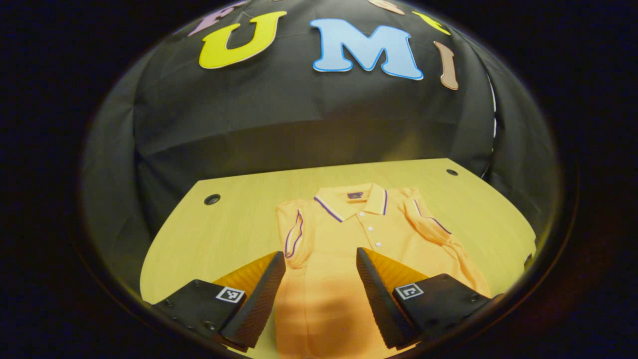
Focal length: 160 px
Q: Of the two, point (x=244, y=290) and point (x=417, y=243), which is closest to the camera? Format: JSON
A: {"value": "point (x=244, y=290)"}
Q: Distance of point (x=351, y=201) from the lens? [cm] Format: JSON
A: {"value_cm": 36.4}
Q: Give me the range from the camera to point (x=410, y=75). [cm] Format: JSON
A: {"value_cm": 36.3}
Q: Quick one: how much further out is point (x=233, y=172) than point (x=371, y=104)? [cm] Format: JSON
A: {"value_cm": 9.4}
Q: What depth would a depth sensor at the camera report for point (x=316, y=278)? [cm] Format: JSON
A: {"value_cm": 20.1}
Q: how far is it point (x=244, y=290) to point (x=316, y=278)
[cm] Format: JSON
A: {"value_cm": 16.4}
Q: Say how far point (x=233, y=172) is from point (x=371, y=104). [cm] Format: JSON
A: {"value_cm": 55.4}
